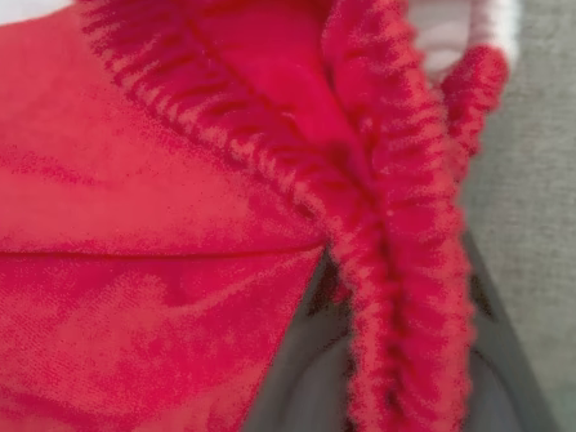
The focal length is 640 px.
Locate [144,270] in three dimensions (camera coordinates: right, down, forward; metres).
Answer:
(-0.029, 0.011, 0.139)

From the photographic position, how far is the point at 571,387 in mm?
100

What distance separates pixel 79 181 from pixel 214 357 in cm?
5.3

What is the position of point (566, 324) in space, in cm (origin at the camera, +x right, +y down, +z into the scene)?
(4.7, 1.9, 10.3)

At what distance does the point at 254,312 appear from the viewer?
123 mm

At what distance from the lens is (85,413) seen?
13.7cm

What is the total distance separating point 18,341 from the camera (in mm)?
147

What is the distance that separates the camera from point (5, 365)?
14.7 centimetres

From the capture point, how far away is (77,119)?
0.152 m

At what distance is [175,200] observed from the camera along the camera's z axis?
135 millimetres

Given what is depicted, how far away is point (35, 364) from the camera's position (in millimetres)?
144

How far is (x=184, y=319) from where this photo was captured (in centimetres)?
13.1

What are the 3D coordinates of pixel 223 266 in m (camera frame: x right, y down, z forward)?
(-0.012, 0.010, 0.131)

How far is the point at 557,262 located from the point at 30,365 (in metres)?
0.110

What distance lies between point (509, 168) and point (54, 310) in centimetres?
10.0
